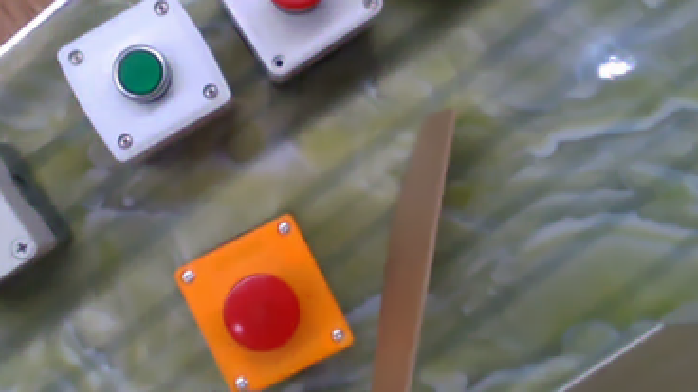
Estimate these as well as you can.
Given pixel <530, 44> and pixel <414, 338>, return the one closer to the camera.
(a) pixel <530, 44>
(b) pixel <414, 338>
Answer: b
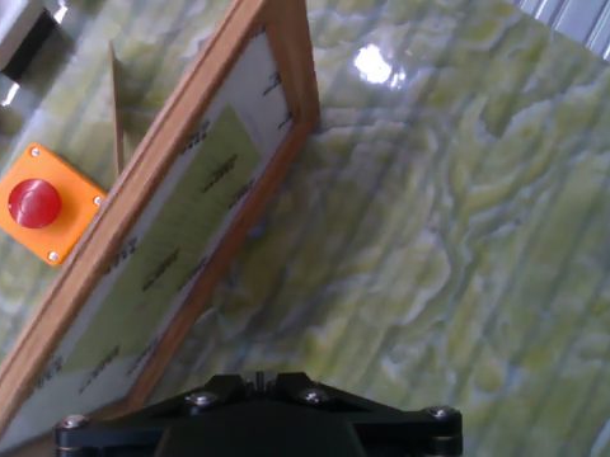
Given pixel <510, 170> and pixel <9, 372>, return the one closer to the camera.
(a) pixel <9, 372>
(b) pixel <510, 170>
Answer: a
